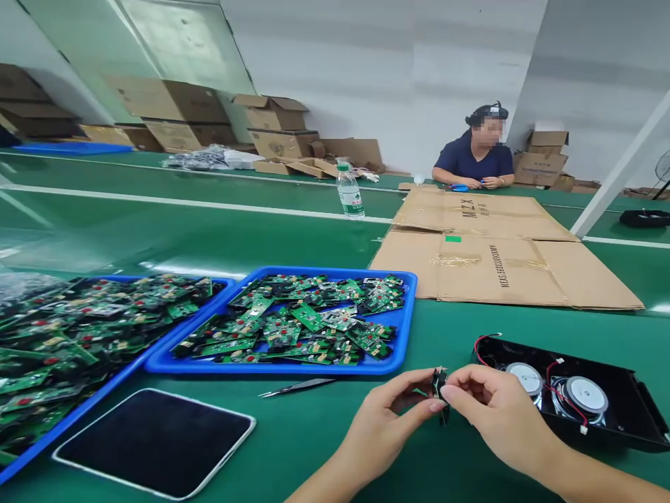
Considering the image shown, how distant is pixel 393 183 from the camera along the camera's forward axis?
1.248m

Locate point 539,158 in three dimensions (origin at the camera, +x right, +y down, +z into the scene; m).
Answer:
(2.140, -1.453, 1.812)

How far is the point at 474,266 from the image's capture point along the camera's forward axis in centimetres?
47.9

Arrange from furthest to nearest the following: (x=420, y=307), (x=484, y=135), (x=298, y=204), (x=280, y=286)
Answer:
(x=298, y=204), (x=484, y=135), (x=280, y=286), (x=420, y=307)

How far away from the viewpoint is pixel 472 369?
7.28 inches

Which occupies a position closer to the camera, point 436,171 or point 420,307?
point 420,307

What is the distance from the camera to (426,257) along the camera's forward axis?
1.821 ft

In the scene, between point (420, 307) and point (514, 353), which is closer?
point (514, 353)

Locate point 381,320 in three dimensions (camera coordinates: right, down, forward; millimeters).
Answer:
(76, 167, 418)

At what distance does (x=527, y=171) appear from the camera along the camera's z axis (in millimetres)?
2026

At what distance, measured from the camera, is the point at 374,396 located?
220 millimetres

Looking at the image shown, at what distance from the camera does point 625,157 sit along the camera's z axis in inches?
12.11

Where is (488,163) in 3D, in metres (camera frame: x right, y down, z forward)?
(0.904, -0.777, 1.181)

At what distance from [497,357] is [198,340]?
46.5 cm

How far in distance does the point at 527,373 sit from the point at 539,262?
402mm

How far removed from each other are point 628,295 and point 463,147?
1328 mm

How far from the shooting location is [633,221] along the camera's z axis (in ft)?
1.736

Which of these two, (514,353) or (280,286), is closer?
(514,353)

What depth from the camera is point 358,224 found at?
0.889 meters

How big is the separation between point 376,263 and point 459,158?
116.2 centimetres

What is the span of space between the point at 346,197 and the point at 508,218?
59.7 cm

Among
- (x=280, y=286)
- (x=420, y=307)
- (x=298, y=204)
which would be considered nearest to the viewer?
(x=420, y=307)

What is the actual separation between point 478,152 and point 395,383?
1525 millimetres
